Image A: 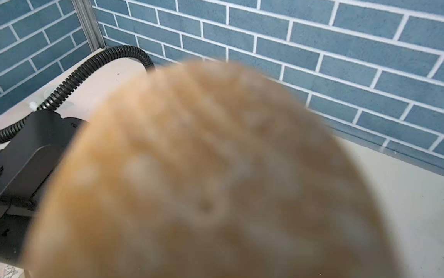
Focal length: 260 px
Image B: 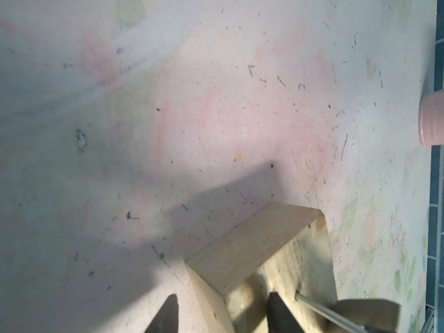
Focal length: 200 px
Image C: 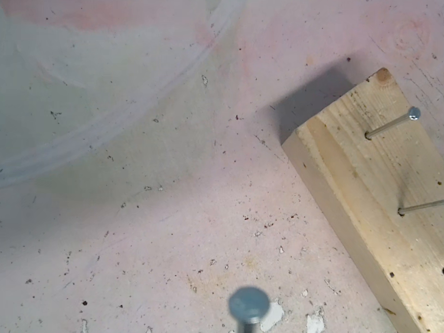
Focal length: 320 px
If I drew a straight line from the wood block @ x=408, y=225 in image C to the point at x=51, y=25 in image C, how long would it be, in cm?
28.7 cm
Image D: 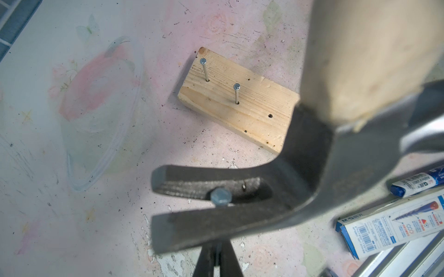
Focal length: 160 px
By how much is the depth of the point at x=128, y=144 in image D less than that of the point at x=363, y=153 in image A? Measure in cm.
22.2 cm
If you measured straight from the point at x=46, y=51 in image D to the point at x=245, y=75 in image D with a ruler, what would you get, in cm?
37.6 cm
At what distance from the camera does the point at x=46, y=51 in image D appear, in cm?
29.3 cm
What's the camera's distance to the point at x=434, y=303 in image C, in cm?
19.6 cm
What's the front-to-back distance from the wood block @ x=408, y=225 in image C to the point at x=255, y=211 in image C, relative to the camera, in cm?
3.7 cm
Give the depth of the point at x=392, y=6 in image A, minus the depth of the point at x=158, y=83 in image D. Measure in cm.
11.3 cm
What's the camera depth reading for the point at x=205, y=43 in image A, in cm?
58.4 cm
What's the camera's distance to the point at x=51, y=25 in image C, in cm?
26.0 cm
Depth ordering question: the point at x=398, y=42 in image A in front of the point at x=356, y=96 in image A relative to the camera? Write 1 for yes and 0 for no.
1
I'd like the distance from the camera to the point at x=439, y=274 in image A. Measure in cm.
37.3 cm
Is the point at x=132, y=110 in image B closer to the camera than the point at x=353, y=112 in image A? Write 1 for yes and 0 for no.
1
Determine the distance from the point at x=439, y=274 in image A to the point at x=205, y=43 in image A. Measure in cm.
53.8 cm
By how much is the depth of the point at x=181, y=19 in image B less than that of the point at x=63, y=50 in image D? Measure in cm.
18.1 cm
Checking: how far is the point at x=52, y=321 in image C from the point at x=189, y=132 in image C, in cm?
15.9 cm
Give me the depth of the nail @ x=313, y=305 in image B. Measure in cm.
9.7 cm
